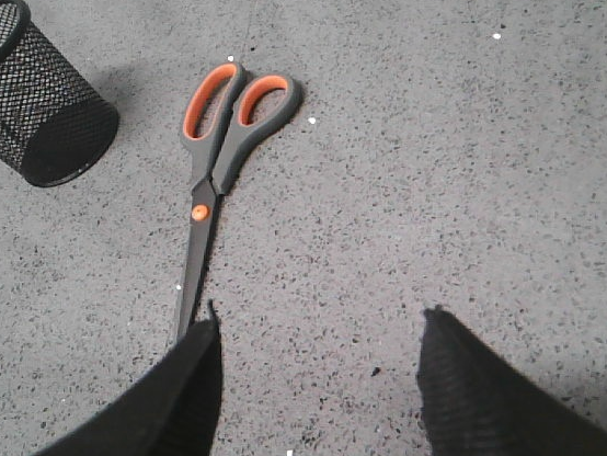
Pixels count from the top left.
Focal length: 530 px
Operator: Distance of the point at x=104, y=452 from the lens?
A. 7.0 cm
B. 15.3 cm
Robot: A.
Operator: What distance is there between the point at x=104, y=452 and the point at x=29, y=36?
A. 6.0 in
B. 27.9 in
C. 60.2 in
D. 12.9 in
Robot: D.
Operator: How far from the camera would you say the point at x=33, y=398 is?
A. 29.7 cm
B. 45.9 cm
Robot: A.
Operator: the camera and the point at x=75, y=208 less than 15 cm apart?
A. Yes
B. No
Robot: B.
